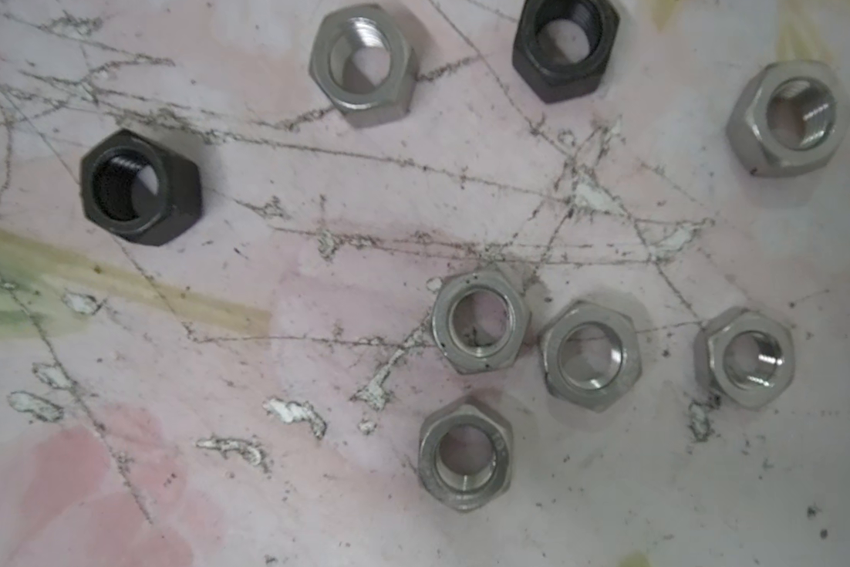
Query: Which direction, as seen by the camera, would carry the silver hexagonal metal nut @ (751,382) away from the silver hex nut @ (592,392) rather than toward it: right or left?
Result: right
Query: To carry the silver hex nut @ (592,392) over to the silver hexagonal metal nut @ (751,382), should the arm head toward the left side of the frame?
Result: no
